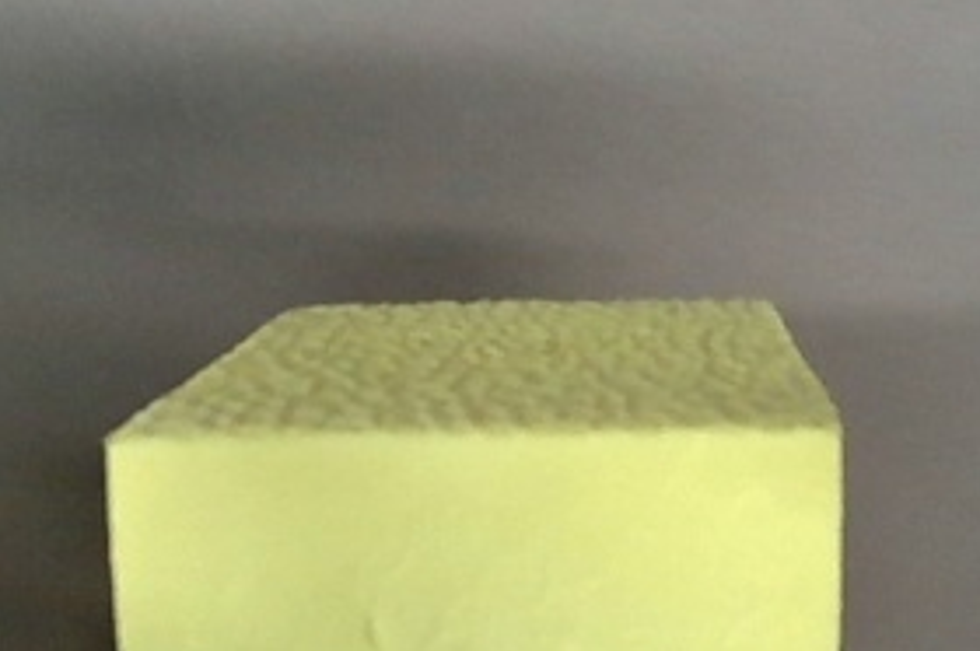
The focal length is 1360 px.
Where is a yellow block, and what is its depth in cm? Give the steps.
Location: (481, 579)
Edge pixels: (120, 638), (838, 638)
Apparent size = 838 - 120 = 718 px
True size ~ 5.6 cm
Distance from the camera = focal length * true size / apparent size = 1360 * 5.6 / 718 = 10.6 cm
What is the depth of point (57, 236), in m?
0.269
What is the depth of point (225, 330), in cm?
26.5
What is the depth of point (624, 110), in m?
0.249
